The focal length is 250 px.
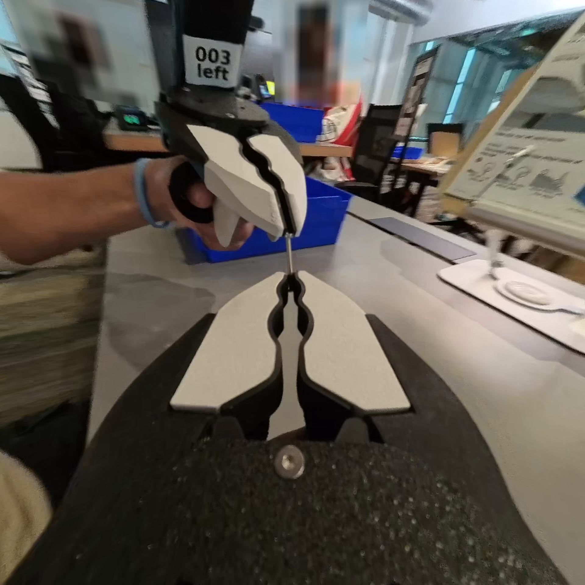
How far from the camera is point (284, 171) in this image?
0.149 m

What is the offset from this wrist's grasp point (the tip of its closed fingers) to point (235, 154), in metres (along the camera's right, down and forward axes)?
(-0.033, -0.071, 0.001)

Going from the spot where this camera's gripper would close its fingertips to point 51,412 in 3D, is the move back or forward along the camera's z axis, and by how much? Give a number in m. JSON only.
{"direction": "forward", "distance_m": 0.223}

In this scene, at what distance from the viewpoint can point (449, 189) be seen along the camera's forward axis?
1.288 feet

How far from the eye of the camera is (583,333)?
0.331 m

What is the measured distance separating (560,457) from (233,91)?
40.1 cm

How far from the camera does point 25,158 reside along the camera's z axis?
11.519 feet

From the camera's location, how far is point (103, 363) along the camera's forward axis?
0.241m

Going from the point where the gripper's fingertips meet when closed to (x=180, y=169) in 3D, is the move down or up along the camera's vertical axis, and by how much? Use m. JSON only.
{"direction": "up", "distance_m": 0.068}

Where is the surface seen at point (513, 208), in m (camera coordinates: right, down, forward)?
(0.295, -0.112, 0.327)

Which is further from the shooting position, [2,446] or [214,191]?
[2,446]

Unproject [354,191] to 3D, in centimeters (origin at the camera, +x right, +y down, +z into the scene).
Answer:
(36.2, -58.6, 142.5)

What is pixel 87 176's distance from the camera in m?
0.249

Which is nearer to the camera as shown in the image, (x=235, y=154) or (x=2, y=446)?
(x=235, y=154)

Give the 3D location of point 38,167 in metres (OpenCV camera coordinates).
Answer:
(-3.743, -1.837, 3.613)

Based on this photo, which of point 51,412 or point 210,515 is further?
point 51,412

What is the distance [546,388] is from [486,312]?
0.422ft

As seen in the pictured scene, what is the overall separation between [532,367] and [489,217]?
19.8cm

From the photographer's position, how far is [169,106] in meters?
0.160

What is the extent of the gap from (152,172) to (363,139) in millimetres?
1785

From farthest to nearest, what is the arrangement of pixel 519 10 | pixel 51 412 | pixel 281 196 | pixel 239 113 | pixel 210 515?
pixel 519 10 > pixel 51 412 > pixel 239 113 > pixel 281 196 > pixel 210 515

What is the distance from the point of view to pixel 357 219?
0.685m

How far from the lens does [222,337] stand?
0.277 ft

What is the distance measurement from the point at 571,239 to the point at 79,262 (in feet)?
7.826

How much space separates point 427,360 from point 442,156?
2977 mm

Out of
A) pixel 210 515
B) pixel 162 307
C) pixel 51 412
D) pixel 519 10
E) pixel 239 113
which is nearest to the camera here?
pixel 210 515

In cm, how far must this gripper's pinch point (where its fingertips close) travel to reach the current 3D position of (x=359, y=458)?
10.4
